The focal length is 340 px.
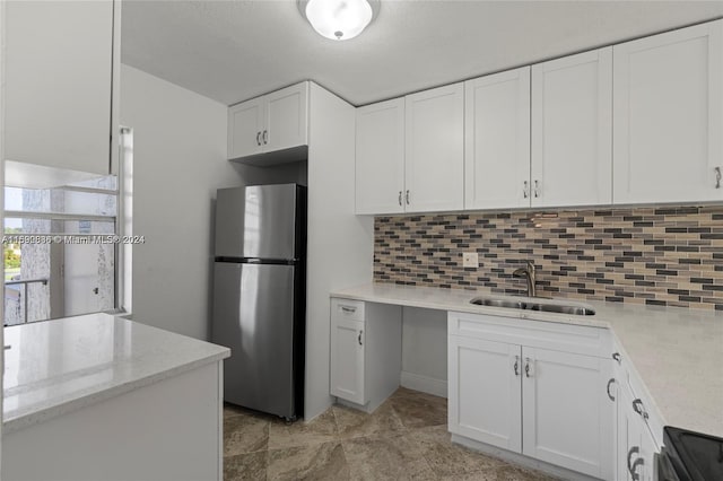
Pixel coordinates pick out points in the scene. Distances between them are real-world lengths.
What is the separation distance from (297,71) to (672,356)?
2.39m

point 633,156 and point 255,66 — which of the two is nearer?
point 633,156

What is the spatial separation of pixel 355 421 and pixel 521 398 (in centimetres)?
113

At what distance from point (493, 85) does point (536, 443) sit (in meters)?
2.15

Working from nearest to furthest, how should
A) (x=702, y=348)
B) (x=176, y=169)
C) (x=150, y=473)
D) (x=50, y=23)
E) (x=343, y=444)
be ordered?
(x=50, y=23) → (x=150, y=473) → (x=702, y=348) → (x=343, y=444) → (x=176, y=169)

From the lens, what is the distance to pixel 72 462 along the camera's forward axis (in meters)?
0.86

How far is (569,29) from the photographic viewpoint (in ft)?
5.97

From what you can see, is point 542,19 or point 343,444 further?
point 343,444

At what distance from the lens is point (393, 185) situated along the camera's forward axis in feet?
8.73

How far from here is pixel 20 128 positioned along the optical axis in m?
0.71

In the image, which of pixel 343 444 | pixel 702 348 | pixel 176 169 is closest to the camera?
pixel 702 348

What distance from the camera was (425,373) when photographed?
2893 millimetres

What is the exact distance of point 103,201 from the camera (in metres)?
2.27

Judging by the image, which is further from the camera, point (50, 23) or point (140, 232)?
point (140, 232)

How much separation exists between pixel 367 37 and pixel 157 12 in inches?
41.7

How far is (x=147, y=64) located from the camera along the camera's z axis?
2.23 meters

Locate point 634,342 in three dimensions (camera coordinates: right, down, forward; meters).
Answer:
(1.05, 0.39, 1.32)

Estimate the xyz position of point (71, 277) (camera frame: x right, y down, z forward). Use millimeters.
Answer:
(-1884, 239, 2242)

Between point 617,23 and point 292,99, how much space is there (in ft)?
6.36

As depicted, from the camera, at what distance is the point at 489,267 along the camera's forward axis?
102 inches

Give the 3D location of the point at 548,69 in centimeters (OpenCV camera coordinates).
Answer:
(114, -104, 210)

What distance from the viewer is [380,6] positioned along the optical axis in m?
1.63

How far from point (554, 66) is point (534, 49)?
182mm
